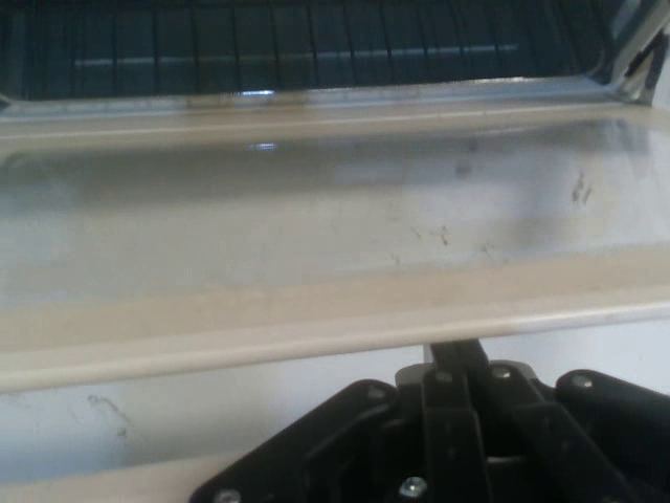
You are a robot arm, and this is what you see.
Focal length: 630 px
### The spot at pixel (x=454, y=55) and the spot at pixel (x=13, y=301): distance in cm? Number only.
30.9

### What distance separates the spot at pixel (x=66, y=167) from the camera in cm? Number only.
38.2

### Of the two, the spot at pixel (x=13, y=301) and the spot at pixel (x=454, y=55), which one is farther back?
spot at pixel (x=454, y=55)

### Not the pixel distance, the real one: how far is the spot at pixel (x=598, y=104) from the spot at pixel (x=40, y=239) in cm? Number only.
34.3

### Could you estimate how far the spot at pixel (x=239, y=176) is from the camera in cm? Number only.
39.2

